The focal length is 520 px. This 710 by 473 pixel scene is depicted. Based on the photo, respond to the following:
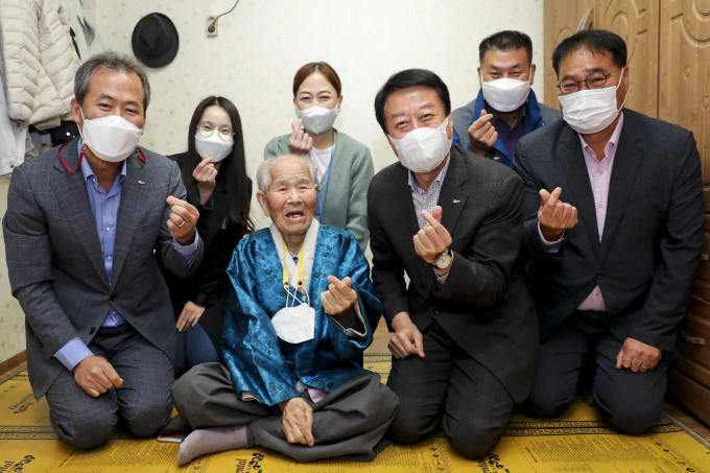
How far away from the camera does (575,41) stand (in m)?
2.23

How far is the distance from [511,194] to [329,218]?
1.38 meters

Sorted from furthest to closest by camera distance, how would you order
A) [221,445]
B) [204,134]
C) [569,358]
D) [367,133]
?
[367,133]
[204,134]
[569,358]
[221,445]

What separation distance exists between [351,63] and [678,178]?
2.60 m

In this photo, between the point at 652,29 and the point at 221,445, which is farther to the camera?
the point at 652,29

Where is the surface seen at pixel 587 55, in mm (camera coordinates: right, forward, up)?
(971, 2182, 755)

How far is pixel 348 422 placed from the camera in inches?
76.7

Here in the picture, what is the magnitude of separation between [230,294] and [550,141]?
1.59 metres

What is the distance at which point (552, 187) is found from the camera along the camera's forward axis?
7.67 feet

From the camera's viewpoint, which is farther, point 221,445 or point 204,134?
point 204,134

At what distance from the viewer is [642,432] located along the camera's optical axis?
2.12 m

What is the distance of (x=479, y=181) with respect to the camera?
2.09 metres

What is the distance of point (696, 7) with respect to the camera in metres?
2.26

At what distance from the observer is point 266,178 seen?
7.45ft

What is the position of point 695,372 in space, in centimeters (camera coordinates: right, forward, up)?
(151, 230, -60)

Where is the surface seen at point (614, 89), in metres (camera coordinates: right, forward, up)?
(1.07, 2.14, 0.60)

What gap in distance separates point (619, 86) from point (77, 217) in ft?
7.50

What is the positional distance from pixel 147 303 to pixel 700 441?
2355 millimetres

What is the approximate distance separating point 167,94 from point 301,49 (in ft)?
3.66

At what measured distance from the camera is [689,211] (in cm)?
214

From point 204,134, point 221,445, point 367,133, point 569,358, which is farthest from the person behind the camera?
point 367,133

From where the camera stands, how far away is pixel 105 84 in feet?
6.85

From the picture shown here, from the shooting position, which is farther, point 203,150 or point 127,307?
point 203,150
